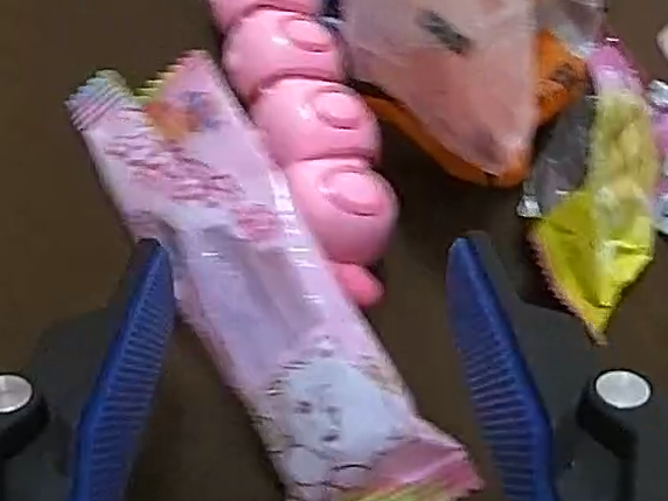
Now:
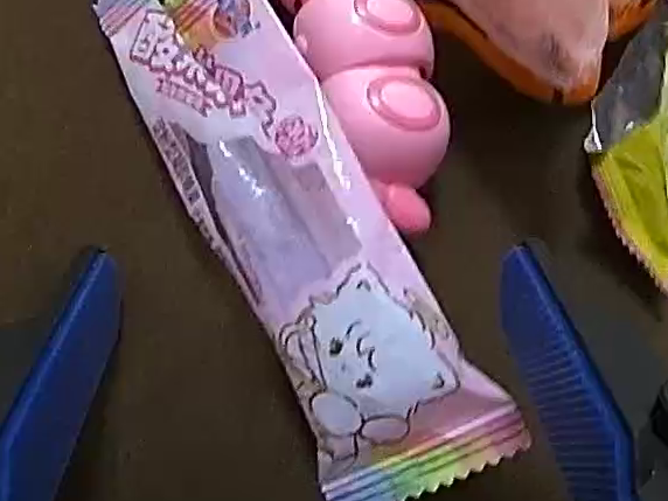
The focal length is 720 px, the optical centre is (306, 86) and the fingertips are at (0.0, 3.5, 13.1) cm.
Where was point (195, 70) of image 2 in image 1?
[169, 164]
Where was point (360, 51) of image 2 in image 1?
[313, 145]
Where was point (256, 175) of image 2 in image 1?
[227, 259]
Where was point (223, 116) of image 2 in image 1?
[197, 205]
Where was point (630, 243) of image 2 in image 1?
[563, 297]
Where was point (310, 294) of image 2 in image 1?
[278, 363]
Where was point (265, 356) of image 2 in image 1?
[238, 418]
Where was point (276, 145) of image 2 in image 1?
[243, 231]
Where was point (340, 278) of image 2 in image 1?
[305, 348]
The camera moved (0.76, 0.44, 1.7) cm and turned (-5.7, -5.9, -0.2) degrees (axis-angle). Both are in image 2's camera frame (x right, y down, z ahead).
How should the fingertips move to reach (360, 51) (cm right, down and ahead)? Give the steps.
Same point in image 1: (313, 145)
Lens distortion: small
With the camera's turn undone = (313, 145) rotated by (5.7, 5.9, 0.2) degrees = (387, 73)
Shift in x = 387 - 360 = 27 px
Pixels from centre = 387 - 306 = 81 px
Depth = (focal length · move right - pixels from centre · move ahead) / shift = (720 · 0.76 - 81 · 1.7) / 27 = (547.2 - 137.7) / 27 = 409.5 / 27 = 15.2 cm
Right of the camera = (x - centre x) · depth / focal length = (360 - 306) · 15.2 / 720 = 1.1 cm
Down from the camera = (y - centre y) · depth / focal length = (51 - 86) · 15.2 / 720 = -0.7 cm
From the fingertips = (right, down, depth) - fingertips = (1.1, -0.7, 15.2) - (0.0, 3.5, 13.1) = (1.1, -4.2, 2.1) cm
Between the fingers? no
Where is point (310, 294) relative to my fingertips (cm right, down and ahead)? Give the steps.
Same point in image 1: (278, 363)
Lens distortion: large, but it mostly cancels out here
With the camera's turn undone = (278, 363) rotated by (5.7, 5.9, 0.2) degrees = (351, 284)
Shift in x = 351 - 310 = 41 px
Pixels from centre = 351 - 306 = 45 px
Depth = (focal length · move right - pixels from centre · move ahead) / shift = (720 · 0.76 - 45 · 1.7) / 41 = (547.2 - 76.5) / 41 = 470.7 / 41 = 11.5 cm
Right of the camera = (x - centre x) · depth / focal length = (310 - 306) · 11.5 / 720 = 0.1 cm
Down from the camera = (y - centre y) · depth / focal length = (294 - 86) · 11.5 / 720 = 3.3 cm
From the fingertips = (right, down, depth) - fingertips = (0.1, 3.3, 11.5) - (0.0, 3.5, 13.1) = (0.1, -0.2, -1.6) cm
Between the fingers? yes
